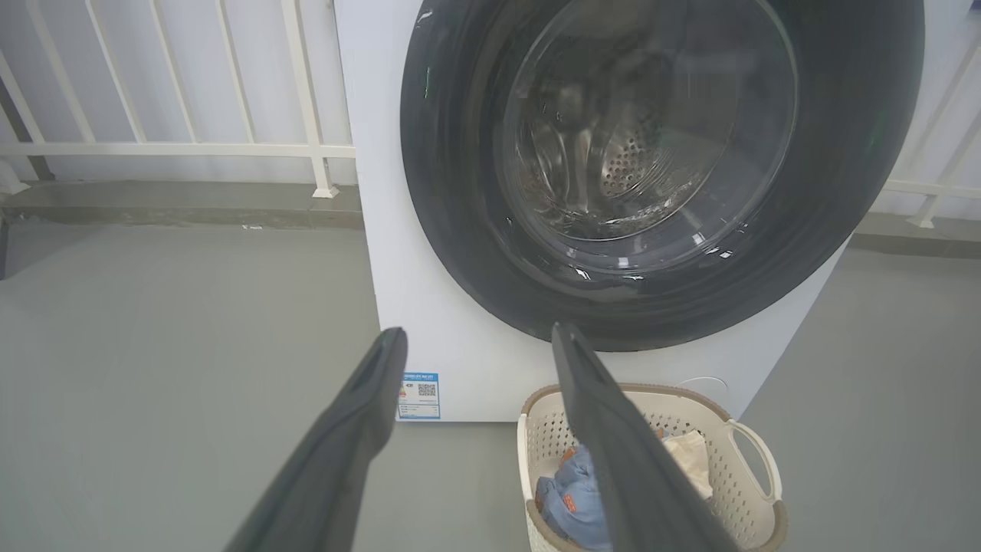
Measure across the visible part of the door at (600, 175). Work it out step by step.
Actual size ≈ 49.2 cm
Opposite edges: (405, 175), (887, 175)
Apparent size = 887 - 405 = 482 px
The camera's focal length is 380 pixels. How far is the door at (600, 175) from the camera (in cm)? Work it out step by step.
Depth = focal length · actual size / apparent size = 380 · 49.2 / 482 = 38.8 cm
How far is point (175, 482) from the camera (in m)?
0.549
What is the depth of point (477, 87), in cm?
34.5
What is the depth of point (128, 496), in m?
0.526
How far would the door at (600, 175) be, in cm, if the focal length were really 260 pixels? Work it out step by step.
Depth = focal length · actual size / apparent size = 260 · 49.2 / 482 = 26.5 cm
